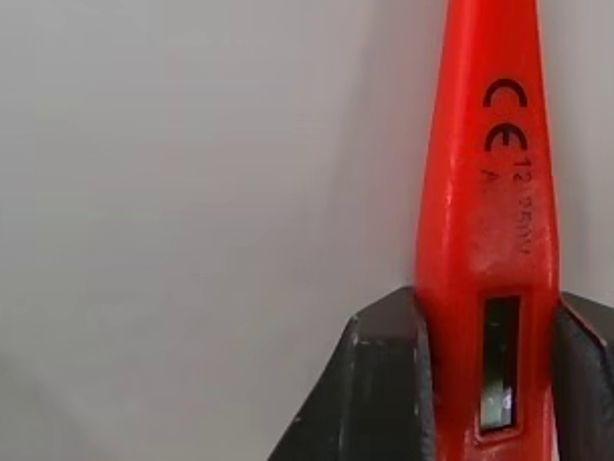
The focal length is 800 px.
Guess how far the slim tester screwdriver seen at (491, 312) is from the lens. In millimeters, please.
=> 90 millimeters or so.
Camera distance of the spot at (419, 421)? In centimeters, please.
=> That's 6.9 centimeters.
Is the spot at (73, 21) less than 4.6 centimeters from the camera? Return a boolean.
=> false
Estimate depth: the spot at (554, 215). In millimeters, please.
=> That's 91 millimeters.
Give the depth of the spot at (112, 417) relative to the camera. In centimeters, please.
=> Close to 10.1 centimeters.
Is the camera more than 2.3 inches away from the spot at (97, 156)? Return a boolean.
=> true
